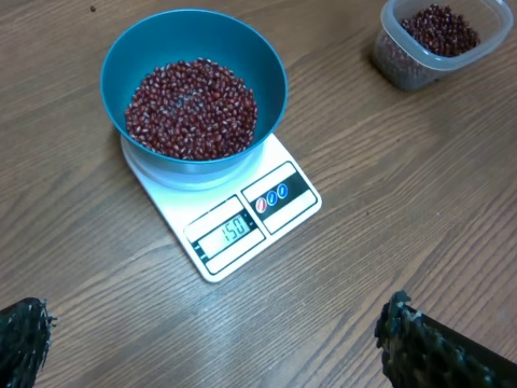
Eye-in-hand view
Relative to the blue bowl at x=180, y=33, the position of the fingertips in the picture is lower.
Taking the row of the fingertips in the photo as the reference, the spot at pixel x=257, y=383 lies below it.
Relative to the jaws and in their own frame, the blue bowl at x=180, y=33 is 0.039 metres left, 0.063 metres up and 0.319 metres forward.
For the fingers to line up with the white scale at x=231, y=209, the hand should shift 0.013 metres right.
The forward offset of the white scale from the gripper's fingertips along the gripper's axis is 0.243 metres.
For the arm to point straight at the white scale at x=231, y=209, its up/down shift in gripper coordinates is 0.097 metres down.
